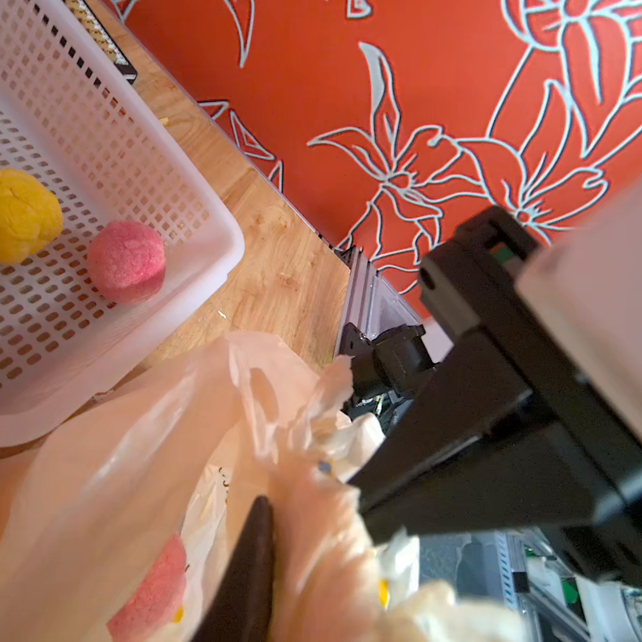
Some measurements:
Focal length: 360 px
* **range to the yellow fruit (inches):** 10.0
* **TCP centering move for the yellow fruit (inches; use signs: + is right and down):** [-8.0, -1.2]
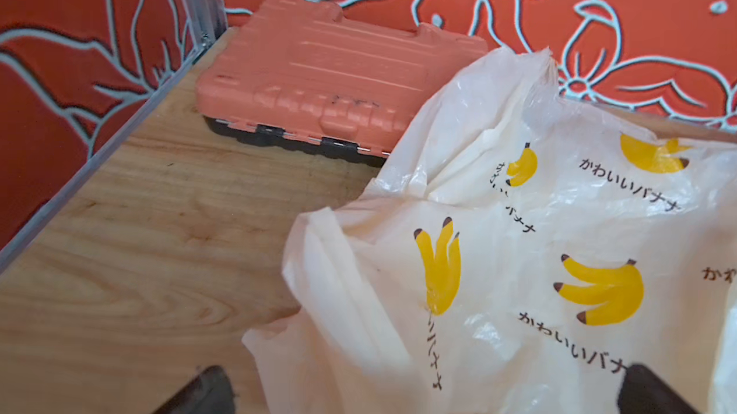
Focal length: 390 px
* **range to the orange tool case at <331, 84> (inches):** 14.1
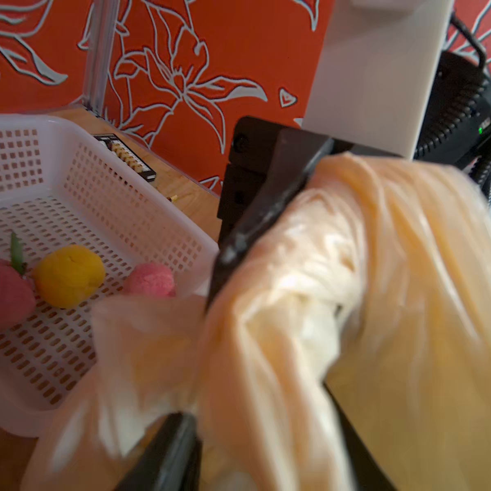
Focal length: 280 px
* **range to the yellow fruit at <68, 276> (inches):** 11.9
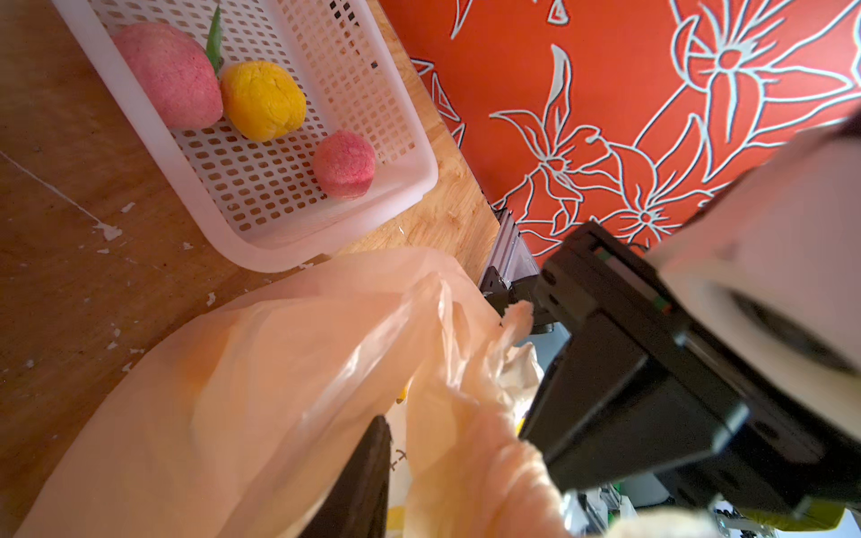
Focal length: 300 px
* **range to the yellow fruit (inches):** 10.3
